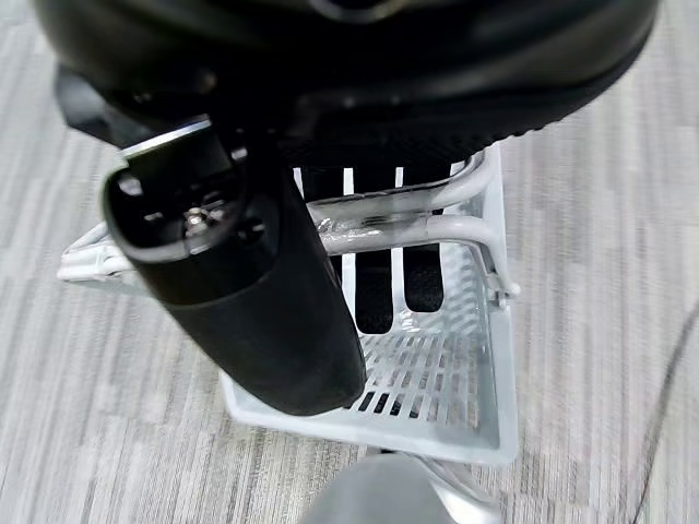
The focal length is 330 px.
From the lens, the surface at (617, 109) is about 62.1 centimeters away.
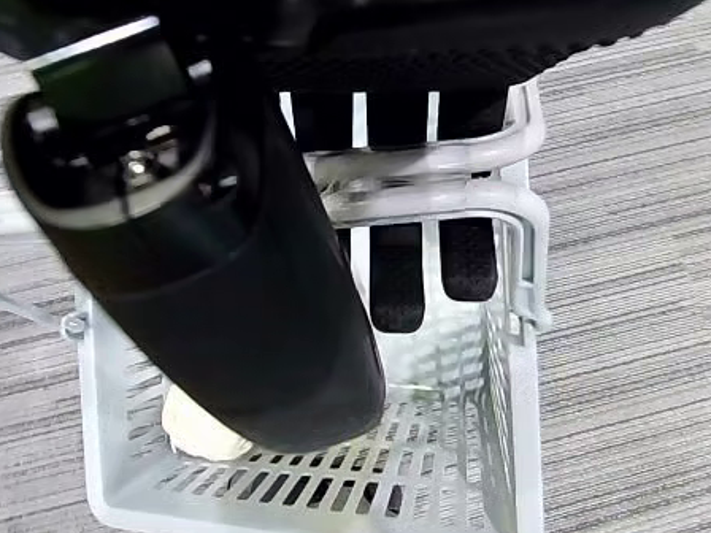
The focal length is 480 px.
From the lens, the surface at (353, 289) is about 7.7 centimeters away.
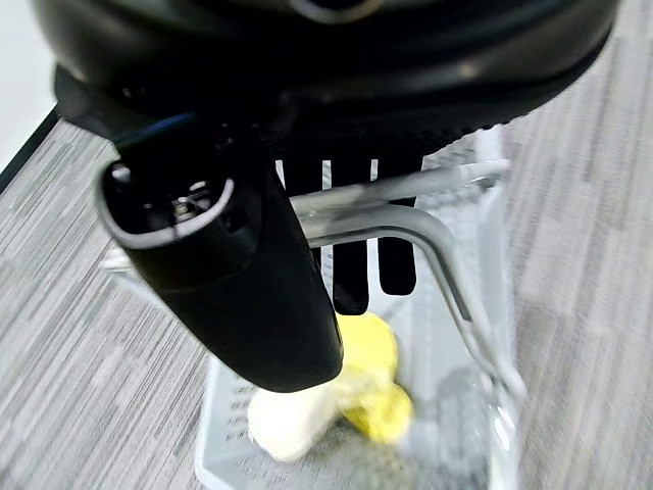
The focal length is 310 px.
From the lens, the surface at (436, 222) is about 9.8 centimeters away.
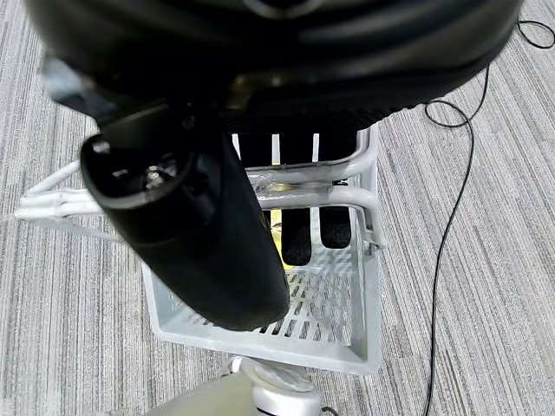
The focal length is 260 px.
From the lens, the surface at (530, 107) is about 71.2 centimeters away.
